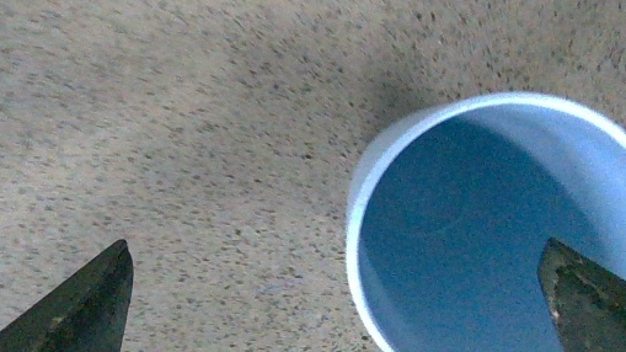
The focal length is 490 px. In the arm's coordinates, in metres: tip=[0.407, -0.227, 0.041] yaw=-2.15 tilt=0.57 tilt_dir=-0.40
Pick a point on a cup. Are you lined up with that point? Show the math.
Cup: pixel (463, 190)
Where the gripper would land: (330, 211)
Error right in the picture: about 0.057 m
Error up in the picture: about 0.011 m
Picture right, in the arm's axes = (cos(yaw), sin(yaw)) = (cos(-2.15), sin(-2.15)) = (-0.547, -0.837)
Picture up, in the arm's axes = (-sin(yaw), cos(yaw)) = (0.837, -0.547)
Move = error right * picture right + error up * picture up = 0.057 * (-0.547, -0.837) + 0.011 * (0.837, -0.547) = (-0.022, -0.054) m
Goal = tip + move = (0.407, -0.227) + (-0.022, -0.054) = (0.385, -0.281) m
Distance to move = sqrt((-0.022)^2 + (-0.054)^2) = 0.058 m
Lined up (within 0.02 m)? 0.058 >= 0.02, so no
